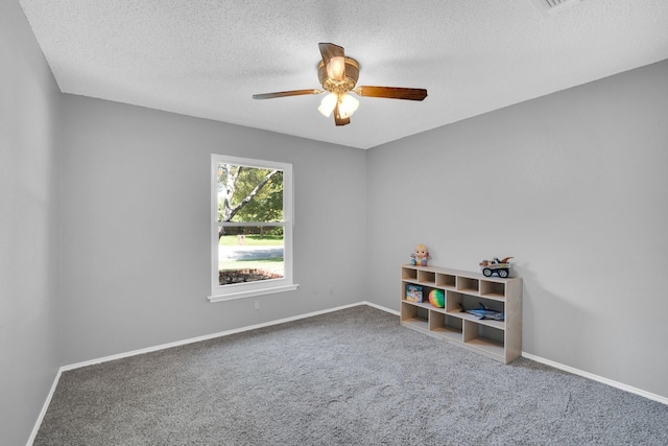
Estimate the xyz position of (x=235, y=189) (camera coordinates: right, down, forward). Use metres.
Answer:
(-1.19, -0.40, 3.69)

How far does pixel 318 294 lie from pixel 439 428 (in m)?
2.55

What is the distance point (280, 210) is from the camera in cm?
404

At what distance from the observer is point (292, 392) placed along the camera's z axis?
234 centimetres

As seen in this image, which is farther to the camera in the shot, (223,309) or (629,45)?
(223,309)

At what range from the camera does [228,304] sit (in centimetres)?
355

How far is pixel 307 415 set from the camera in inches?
81.2

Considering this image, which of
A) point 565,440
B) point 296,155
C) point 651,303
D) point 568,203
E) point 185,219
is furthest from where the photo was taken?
point 296,155

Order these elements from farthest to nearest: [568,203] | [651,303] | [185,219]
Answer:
1. [185,219]
2. [568,203]
3. [651,303]

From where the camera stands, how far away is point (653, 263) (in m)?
2.24

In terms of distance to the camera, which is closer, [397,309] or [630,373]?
[630,373]

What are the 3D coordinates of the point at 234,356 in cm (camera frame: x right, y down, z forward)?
(-96, 129, 294)

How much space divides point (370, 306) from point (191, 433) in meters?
3.12

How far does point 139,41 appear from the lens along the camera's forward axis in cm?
197

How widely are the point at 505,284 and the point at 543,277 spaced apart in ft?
1.24

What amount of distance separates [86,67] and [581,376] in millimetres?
4640

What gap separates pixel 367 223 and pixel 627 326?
3.12 metres

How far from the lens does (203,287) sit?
339cm

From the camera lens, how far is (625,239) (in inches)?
93.4

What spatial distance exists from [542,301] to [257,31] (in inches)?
127

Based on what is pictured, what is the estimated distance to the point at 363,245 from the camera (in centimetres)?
482

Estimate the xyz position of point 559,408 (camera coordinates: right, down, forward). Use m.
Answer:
(1.57, 1.29, 2.12)

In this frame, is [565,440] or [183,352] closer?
[565,440]
